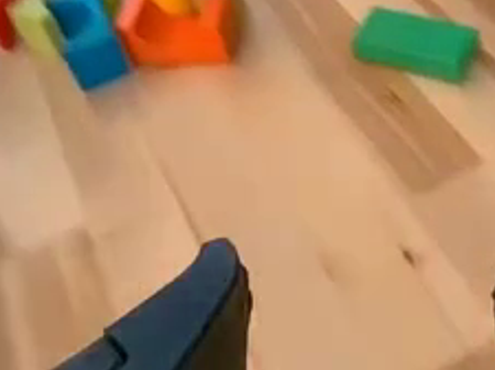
longest side of the green block at [416, 42]:
0.061 m.
3D dist the blue block at [93, 51] to the green block at [416, 42]:
0.173 m.
the green block at [416, 42] depth (from camera):
0.364 m.
